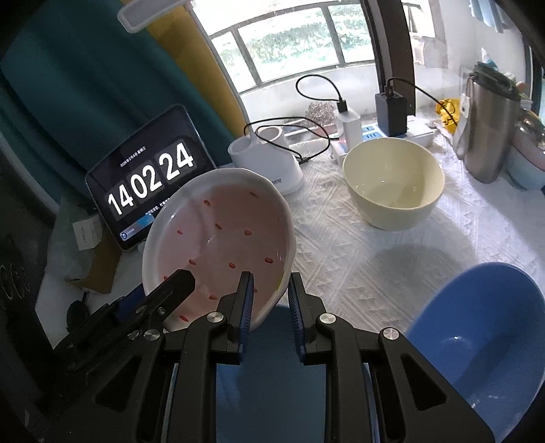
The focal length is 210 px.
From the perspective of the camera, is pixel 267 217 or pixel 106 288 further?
pixel 106 288

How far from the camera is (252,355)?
18.1 cm

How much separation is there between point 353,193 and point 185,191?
15.5cm

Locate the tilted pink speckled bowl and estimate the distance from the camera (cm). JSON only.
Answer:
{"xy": [221, 245], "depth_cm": 17.8}

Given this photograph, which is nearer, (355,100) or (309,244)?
(309,244)

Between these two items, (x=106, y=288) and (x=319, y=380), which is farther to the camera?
(x=106, y=288)

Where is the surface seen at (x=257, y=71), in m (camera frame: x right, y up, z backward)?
(-0.104, 1.286, -1.449)

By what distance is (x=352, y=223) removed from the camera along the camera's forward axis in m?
0.243

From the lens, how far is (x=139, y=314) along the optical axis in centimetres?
9.0

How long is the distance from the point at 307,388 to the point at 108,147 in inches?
19.16

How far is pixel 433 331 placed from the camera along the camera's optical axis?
0.434ft

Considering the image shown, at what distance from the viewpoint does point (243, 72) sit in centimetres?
144.5

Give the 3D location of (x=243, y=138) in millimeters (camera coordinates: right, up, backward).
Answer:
(-42, 135, -318)

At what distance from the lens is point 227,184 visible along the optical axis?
158 mm

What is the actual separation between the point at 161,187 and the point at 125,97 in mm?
183

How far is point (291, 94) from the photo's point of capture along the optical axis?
4.984 feet

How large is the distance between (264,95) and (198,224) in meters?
1.753

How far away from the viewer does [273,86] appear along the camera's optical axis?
1503 millimetres
